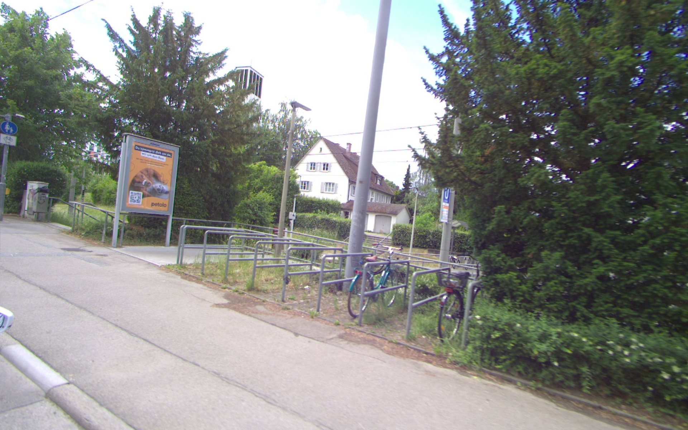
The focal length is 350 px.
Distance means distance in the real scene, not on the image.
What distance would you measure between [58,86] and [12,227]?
6.99 meters

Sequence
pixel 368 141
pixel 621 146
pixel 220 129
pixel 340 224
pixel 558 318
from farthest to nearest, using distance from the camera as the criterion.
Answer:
pixel 340 224
pixel 220 129
pixel 368 141
pixel 558 318
pixel 621 146

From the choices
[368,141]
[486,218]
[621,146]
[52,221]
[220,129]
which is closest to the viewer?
[621,146]

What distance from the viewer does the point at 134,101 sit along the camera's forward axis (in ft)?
34.6

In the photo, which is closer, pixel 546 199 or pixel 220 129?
pixel 546 199

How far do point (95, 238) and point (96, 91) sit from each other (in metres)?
4.38

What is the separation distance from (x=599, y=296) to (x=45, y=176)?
1742 centimetres

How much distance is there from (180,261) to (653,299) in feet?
28.5

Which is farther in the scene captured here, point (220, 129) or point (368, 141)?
point (220, 129)

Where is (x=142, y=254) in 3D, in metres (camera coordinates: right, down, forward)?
(-5.13, 0.72, 8.94)

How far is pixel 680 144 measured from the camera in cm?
356

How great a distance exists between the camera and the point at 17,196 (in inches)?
550

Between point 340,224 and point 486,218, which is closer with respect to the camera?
point 486,218

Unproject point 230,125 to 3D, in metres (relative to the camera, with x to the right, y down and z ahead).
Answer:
(-3.80, -3.15, 11.74)

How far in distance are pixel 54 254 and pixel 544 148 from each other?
940 cm

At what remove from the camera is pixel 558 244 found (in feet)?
13.9

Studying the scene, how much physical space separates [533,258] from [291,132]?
5890 mm

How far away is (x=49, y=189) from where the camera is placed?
46.7 feet

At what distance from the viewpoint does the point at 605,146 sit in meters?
3.80

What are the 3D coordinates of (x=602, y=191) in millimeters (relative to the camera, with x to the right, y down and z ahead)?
(2788, -350, 3835)

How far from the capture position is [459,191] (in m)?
5.25

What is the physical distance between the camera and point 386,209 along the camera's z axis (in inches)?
1755

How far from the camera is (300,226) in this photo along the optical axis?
110ft
